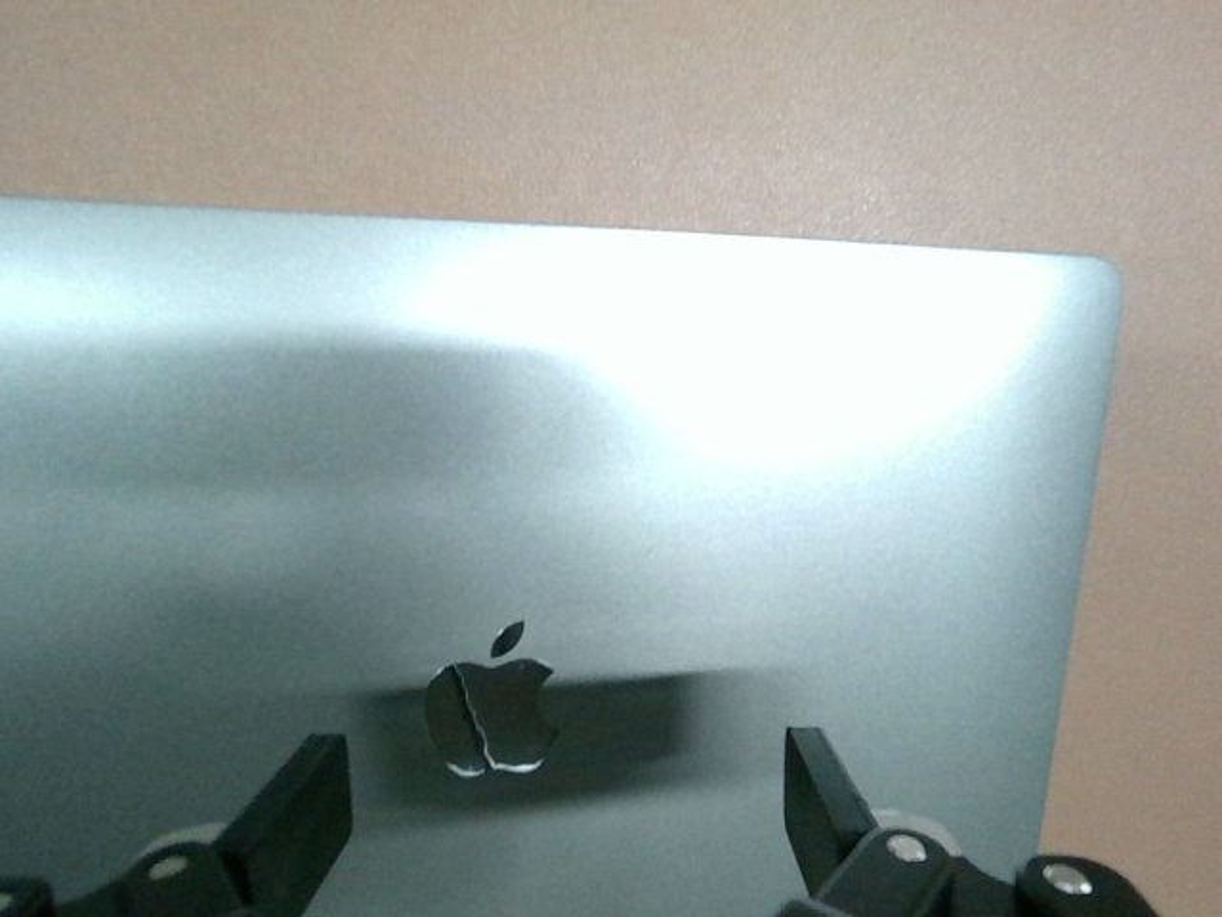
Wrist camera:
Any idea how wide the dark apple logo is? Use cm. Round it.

3 centimeters

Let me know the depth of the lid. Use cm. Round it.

17 centimeters

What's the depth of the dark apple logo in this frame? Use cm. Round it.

17 centimeters

